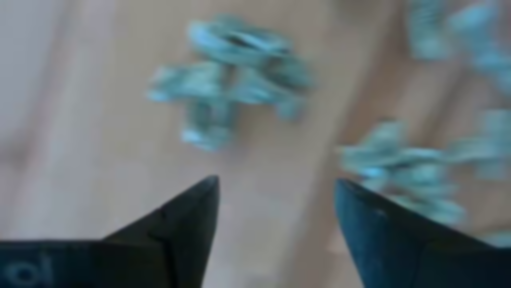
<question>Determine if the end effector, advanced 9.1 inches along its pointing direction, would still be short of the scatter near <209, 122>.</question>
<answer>No</answer>
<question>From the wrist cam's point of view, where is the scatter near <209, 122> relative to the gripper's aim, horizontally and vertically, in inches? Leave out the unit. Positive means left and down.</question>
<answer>[+1.9, -0.2]</answer>
